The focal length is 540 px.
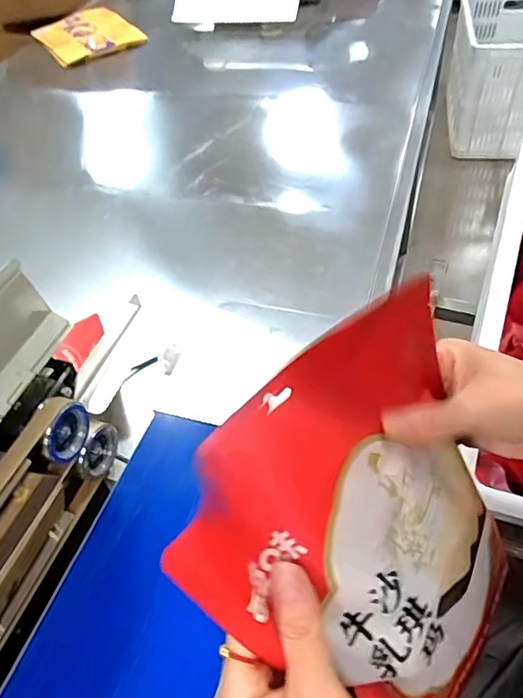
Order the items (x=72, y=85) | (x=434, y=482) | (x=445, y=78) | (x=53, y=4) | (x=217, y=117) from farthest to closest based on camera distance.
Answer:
(x=445, y=78) > (x=53, y=4) > (x=72, y=85) > (x=217, y=117) > (x=434, y=482)

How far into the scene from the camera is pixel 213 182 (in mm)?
1015

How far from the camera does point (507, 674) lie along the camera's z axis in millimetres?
458

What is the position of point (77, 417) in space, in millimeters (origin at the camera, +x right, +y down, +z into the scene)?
(-141, 52, 410)

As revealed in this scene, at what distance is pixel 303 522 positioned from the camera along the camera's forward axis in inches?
9.84

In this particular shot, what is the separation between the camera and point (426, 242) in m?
1.76

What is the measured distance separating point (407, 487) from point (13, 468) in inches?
10.34

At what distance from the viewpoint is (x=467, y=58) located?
6.547ft

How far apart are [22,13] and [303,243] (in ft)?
5.91

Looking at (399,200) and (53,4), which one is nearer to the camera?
(399,200)

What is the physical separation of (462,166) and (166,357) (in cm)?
168.4

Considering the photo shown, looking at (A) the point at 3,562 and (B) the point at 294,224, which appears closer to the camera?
(A) the point at 3,562

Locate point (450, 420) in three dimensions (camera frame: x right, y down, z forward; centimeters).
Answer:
(10.7, 4.0, 30.2)

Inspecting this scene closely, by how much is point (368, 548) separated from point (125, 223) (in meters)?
0.81

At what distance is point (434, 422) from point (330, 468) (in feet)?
0.25

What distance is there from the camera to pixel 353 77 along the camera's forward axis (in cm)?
165.4

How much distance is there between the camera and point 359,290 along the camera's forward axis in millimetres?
813

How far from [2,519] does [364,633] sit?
24.9 cm

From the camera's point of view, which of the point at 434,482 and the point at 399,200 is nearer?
the point at 434,482

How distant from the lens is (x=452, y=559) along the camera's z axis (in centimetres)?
29.7

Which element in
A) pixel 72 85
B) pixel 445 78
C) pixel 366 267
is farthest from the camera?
pixel 445 78

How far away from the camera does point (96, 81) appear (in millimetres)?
1503

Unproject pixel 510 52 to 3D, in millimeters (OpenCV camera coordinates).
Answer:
(818, -970, 1782)
